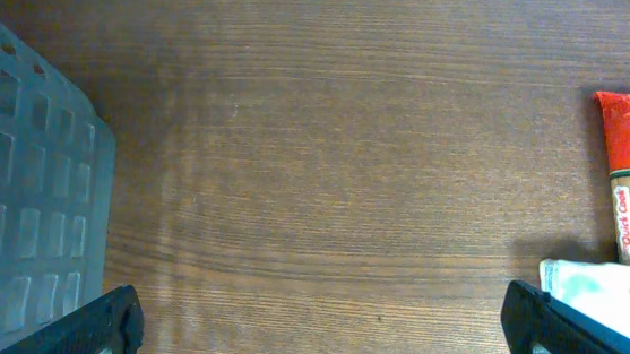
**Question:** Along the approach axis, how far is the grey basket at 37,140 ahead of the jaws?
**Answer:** The grey basket at 37,140 is 131mm ahead.

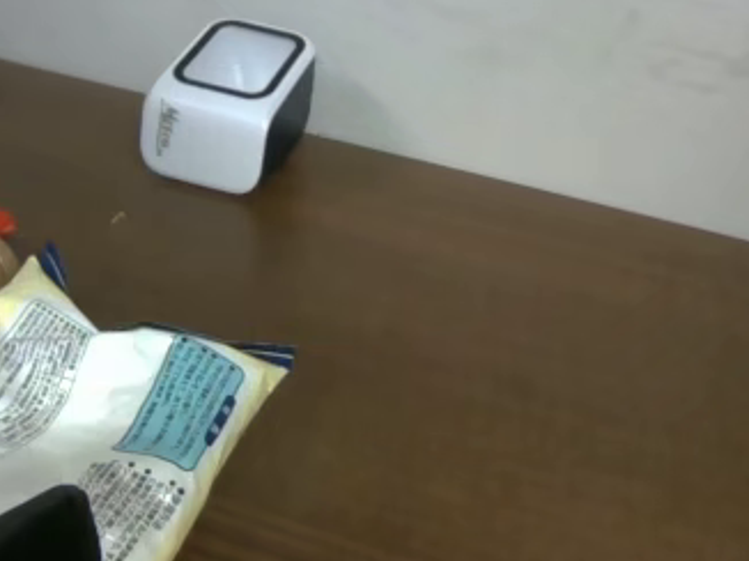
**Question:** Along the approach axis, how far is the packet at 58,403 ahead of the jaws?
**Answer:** The packet at 58,403 is 164mm ahead.

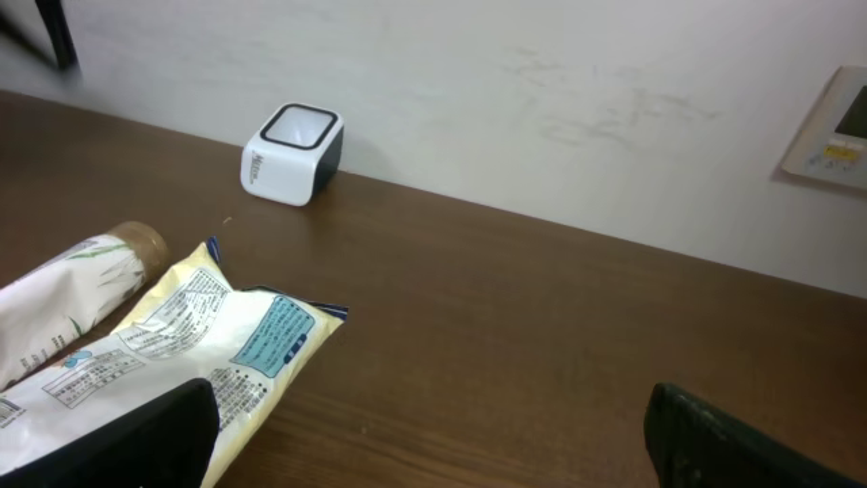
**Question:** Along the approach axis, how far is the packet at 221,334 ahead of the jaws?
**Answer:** The packet at 221,334 is 162mm ahead.

